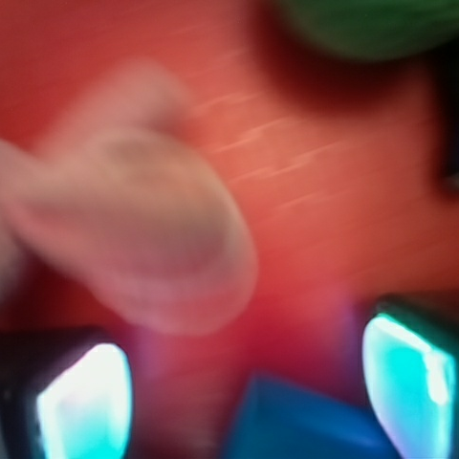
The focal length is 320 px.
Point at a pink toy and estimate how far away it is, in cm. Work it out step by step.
Position in the image: (135, 230)
Endpoints: (104, 79), (104, 304)
Size in the image = 304 - 79 = 225 px
True size: about 4.8 cm
Distance from the camera = focal length * true size / size in the image = 320 * 4.8 / 225 = 6.8 cm
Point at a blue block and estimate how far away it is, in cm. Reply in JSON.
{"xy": [287, 425], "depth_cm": 6.9}
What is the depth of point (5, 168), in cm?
6.4
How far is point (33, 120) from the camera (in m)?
0.06
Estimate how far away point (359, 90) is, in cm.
6.7
